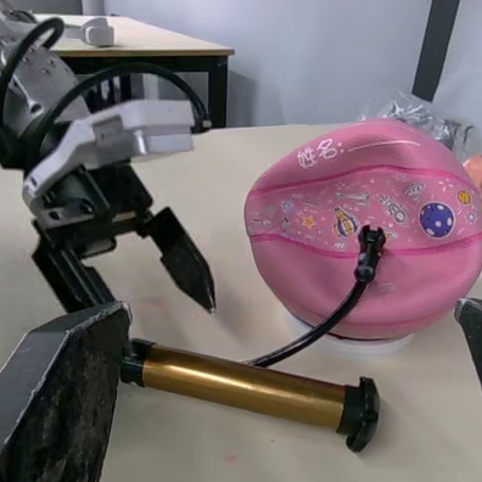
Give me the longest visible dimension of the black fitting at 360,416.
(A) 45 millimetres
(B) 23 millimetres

(A) 45 millimetres

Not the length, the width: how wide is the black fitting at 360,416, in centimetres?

2.1 centimetres

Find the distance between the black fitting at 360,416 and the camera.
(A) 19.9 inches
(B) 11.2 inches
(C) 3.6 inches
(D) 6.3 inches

(B) 11.2 inches

